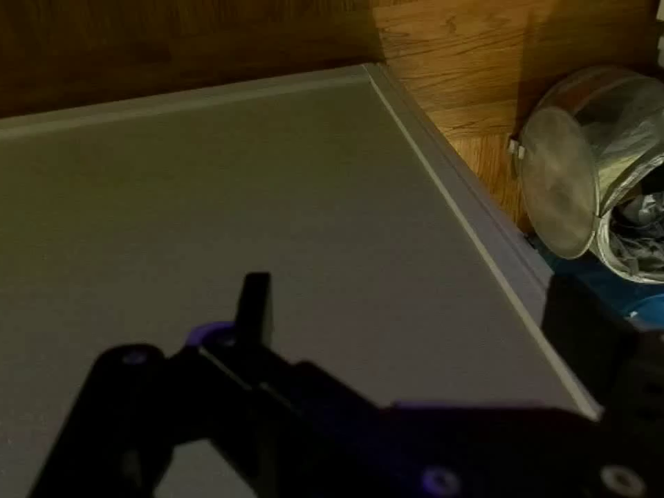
**Question:** the spot at (151, 250) further than 45 cm from cam
True or false?
**Answer:** true

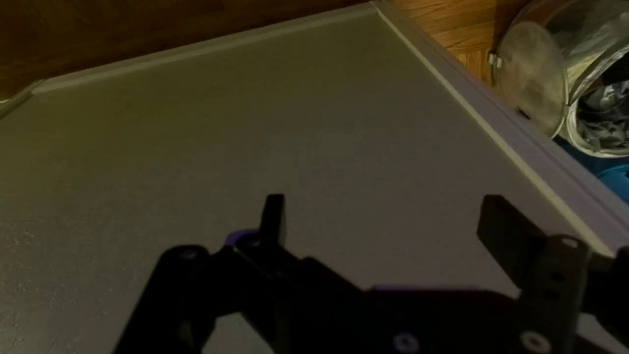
**Question:** the spot at (473, 29) further than 230 cm from cam
True or false?
**Answer:** false

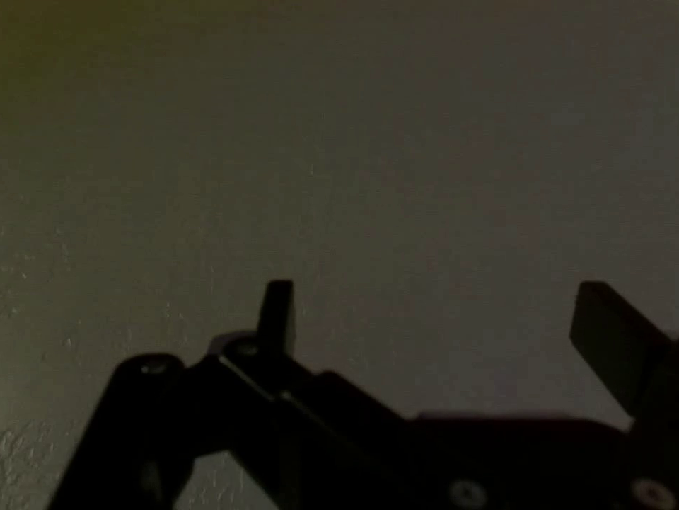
**Question:** the spot at (602, 355) further than 8 cm from cam
True or false?
**Answer:** true

